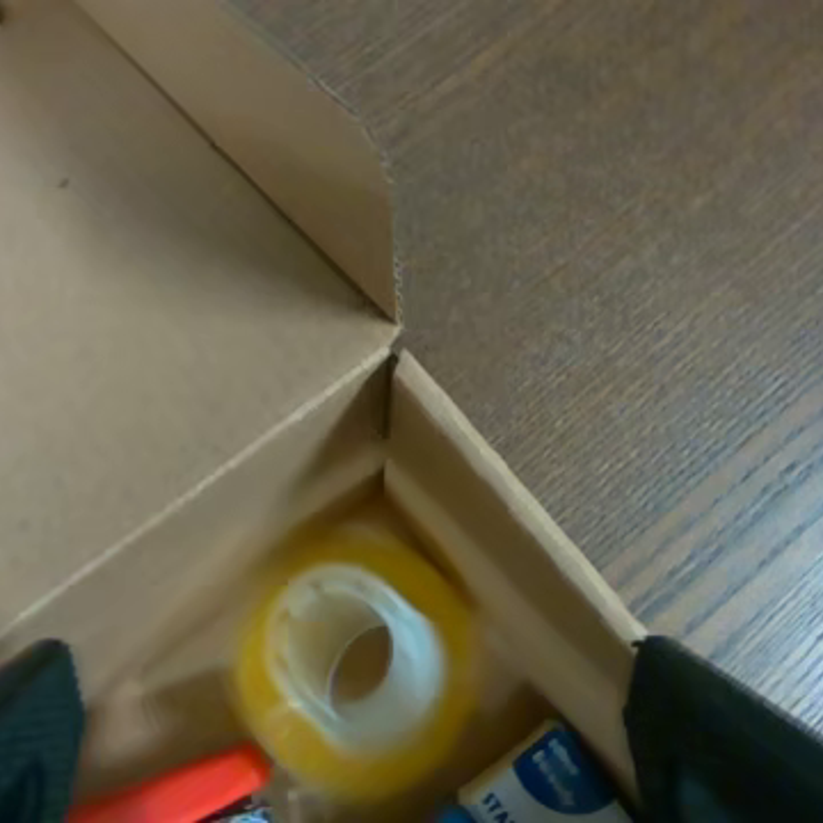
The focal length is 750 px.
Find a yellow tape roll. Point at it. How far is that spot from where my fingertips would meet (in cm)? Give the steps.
Where the fingertips would meet: at (356, 675), depth ≈ 9.5 cm
Yellow tape roll: at (364, 744), depth ≈ 18.6 cm
Forward = object depth - fingertip depth = 18.6 - 9.5 = 9.1 cm
Right of the fingertips ≈ 0.1 cm
Down from the fingertips ≈ 4.9 cm
Straight-line distance = √(forward² + right² + down²) = √(9.1² + 0.1² + 4.9²) = 10.3 cm
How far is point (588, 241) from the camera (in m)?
0.233
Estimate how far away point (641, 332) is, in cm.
22.4
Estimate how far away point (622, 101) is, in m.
0.247
